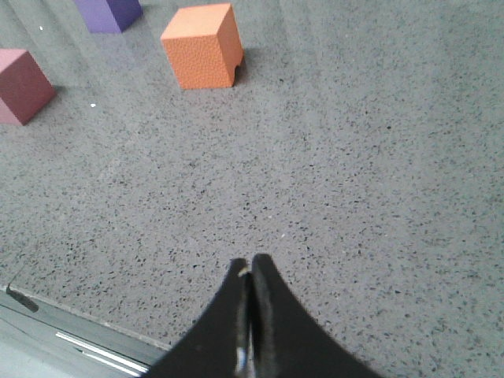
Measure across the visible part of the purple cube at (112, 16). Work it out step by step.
True span ≈ 8.0 cm
Edge pixels: (82, 16), (139, 16)
Span in the image = 139 - 82 = 57 px
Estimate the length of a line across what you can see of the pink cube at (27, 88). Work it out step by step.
True span ≈ 7.6 cm
Edge pixels: (27, 51), (27, 121)
Span in the image = 121 - 51 = 70 px
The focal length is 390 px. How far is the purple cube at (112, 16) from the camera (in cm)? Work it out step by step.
Distance from the camera = focal length * true span / span in the image = 390 * 8.0 / 57 = 54.7 cm
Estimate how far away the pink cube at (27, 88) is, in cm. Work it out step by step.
Distance from the camera = focal length * true span / span in the image = 390 * 7.6 / 70 = 42.3 cm
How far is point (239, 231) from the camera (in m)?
0.282
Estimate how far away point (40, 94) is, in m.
0.450
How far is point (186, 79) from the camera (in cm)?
41.4
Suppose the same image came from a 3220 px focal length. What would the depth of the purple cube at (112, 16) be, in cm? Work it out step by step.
Distance from the camera = focal length * true span / span in the image = 3220 * 8.0 / 57 = 451.9 cm
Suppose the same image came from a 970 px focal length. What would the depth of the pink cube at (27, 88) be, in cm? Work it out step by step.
Distance from the camera = focal length * true span / span in the image = 970 * 7.6 / 70 = 105.3 cm
